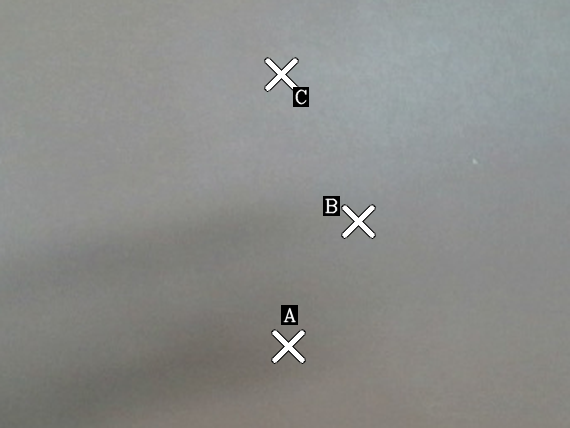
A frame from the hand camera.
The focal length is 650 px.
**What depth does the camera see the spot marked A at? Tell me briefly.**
Somewhere near 50.7 centimeters.

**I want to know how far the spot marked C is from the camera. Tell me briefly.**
About 48.5 centimeters.

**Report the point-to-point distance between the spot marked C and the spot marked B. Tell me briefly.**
Looks like 12.3 centimeters.

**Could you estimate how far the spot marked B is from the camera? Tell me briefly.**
49.4 centimeters from the camera.

